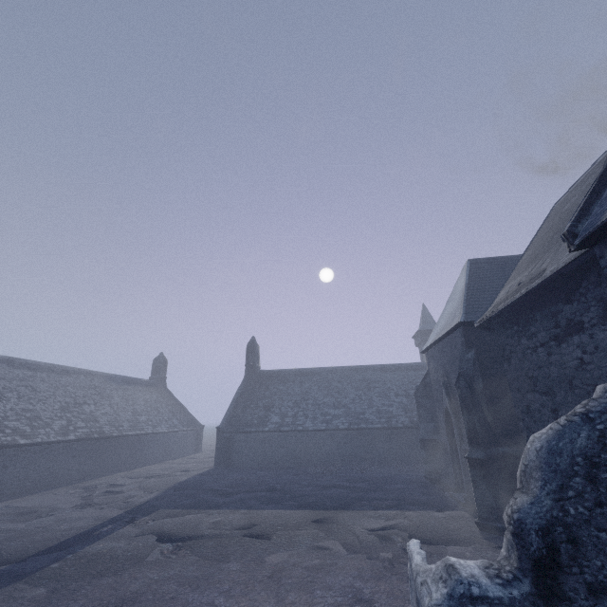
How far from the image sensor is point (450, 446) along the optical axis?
15.4m

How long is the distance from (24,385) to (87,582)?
21.5 meters

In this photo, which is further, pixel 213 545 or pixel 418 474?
pixel 418 474

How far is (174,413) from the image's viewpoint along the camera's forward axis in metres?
37.7

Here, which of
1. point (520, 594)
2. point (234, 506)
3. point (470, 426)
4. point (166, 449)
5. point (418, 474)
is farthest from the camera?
point (166, 449)

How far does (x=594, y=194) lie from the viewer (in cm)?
625

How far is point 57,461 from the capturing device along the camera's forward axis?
20.6 meters

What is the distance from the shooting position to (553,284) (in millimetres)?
8125

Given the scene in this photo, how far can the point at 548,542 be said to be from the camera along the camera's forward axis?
12.0 ft

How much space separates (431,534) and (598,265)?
979cm

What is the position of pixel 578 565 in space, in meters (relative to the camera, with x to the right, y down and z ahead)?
(3.23, 3.08, 3.57)

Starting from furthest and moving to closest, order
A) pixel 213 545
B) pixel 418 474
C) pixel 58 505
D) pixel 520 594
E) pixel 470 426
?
pixel 418 474 > pixel 58 505 > pixel 470 426 > pixel 213 545 > pixel 520 594

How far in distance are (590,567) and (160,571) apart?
9.86 meters

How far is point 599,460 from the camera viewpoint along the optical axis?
385 cm

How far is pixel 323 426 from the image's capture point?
2652 centimetres

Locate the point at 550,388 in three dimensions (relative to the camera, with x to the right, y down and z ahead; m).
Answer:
(6.97, 2.39, 8.56)

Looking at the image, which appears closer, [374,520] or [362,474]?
[374,520]

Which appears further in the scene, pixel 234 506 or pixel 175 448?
pixel 175 448

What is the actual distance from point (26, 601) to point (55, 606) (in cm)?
92

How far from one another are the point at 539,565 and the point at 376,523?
9.67 meters

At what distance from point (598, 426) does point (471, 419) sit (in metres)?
8.37

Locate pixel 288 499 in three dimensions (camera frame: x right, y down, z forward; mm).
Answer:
(-750, 9987, 15477)

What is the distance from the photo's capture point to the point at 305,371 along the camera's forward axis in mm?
34406
